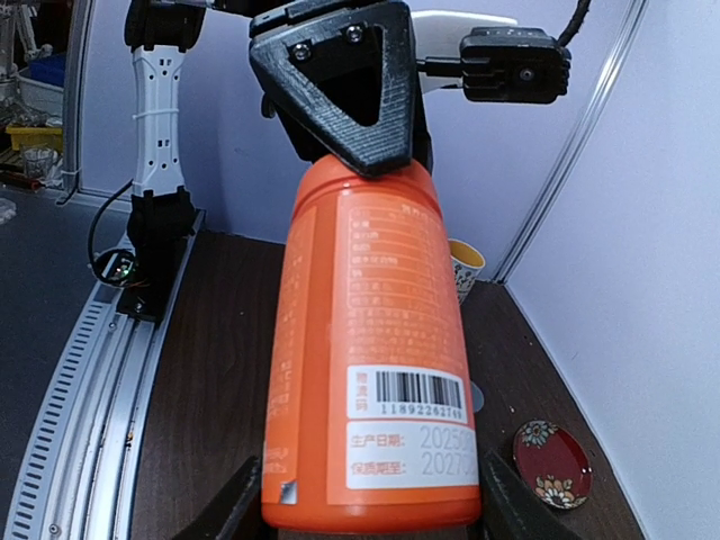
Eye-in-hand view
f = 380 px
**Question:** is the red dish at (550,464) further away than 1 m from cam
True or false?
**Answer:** False.

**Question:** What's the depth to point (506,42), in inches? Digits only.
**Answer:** 6

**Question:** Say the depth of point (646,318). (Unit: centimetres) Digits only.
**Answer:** 55

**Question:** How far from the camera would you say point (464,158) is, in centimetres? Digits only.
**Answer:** 75

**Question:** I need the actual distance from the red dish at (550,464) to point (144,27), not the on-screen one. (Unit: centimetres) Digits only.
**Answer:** 81

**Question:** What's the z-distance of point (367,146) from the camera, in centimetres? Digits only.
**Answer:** 11

